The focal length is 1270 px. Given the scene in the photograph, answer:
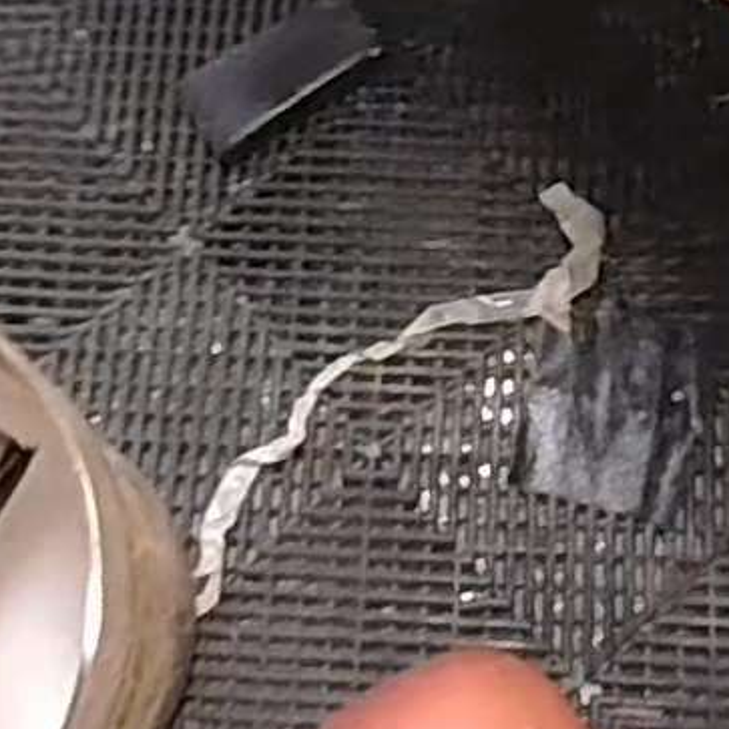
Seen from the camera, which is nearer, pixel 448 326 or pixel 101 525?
pixel 101 525

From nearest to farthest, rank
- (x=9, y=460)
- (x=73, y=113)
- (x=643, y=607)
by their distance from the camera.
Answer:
(x=9, y=460) → (x=643, y=607) → (x=73, y=113)

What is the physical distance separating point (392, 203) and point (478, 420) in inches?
6.60

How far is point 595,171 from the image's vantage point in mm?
891

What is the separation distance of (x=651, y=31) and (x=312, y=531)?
436 millimetres

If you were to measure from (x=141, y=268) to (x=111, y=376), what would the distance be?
79mm

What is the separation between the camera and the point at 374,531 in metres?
0.84

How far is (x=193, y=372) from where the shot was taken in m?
0.88

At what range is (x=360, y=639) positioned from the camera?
32.86 inches

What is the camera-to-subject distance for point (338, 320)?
2.897ft

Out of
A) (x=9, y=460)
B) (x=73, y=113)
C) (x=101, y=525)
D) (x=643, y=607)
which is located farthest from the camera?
(x=73, y=113)

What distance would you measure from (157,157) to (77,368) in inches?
6.35

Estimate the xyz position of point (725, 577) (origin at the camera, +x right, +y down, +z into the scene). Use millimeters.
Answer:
(234, 138, 820)

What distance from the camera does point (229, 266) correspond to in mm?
898

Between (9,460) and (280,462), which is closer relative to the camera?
(9,460)

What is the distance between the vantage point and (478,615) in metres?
0.83

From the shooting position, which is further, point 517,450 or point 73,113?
point 73,113

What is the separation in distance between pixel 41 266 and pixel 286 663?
1.057ft

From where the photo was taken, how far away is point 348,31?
3.005 ft

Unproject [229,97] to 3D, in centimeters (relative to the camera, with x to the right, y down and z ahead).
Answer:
(-9.8, -19.4, 92.4)

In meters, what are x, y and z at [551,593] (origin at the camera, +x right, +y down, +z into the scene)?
(0.121, 0.148, 0.826)

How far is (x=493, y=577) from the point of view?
0.83 m

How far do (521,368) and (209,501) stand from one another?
0.22m
